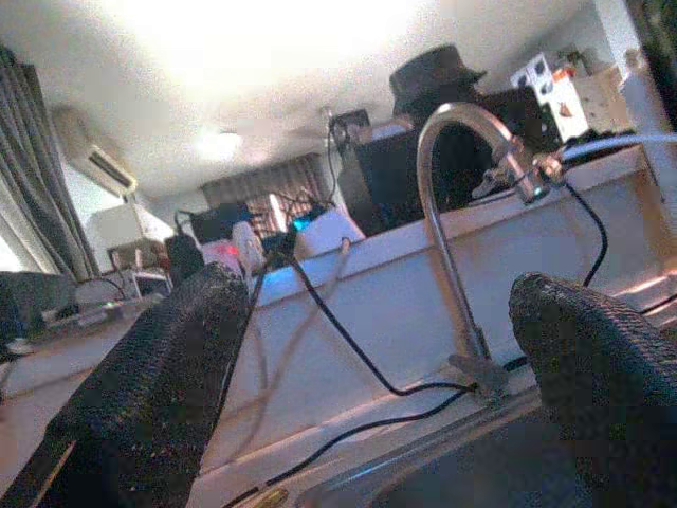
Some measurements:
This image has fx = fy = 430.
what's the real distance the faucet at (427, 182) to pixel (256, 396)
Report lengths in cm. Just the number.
31.3

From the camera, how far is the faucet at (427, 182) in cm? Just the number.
48.6

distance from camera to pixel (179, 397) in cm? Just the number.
6.9

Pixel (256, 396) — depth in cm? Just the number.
49.5

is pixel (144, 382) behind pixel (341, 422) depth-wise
No

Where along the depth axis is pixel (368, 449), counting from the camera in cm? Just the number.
49.1

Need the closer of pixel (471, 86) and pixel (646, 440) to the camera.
pixel (646, 440)

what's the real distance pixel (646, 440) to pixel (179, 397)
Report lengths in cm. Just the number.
7.0

